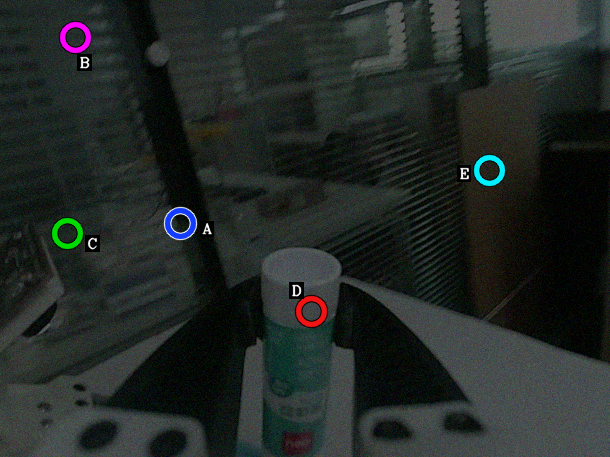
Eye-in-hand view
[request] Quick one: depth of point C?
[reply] 654 mm
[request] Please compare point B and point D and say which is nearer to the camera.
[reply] Point D
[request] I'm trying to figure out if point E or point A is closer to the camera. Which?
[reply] Point A
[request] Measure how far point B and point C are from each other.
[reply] 285 mm
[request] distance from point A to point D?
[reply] 651 mm
